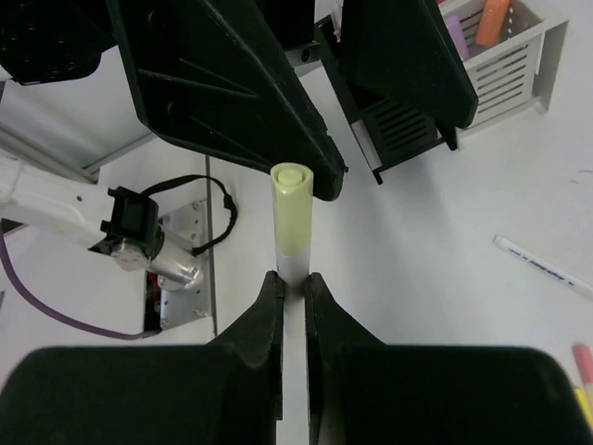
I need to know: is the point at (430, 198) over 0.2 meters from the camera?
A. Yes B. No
A
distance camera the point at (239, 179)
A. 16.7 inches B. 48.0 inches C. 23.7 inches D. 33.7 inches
C
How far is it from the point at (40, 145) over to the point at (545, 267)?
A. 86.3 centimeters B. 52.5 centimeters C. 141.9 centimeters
A
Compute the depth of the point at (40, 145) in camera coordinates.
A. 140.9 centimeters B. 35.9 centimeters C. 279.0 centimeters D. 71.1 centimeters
D
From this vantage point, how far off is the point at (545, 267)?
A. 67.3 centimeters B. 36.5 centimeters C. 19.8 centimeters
B
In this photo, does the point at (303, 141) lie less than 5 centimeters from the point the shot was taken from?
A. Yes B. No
B
